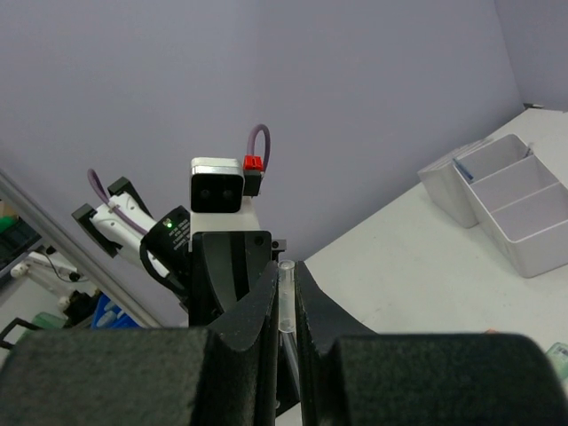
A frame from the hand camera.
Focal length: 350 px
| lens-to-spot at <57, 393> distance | 31 mm |
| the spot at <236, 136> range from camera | 728 mm |
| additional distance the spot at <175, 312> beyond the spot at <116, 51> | 214 mm |
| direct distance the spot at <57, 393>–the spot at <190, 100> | 720 mm |
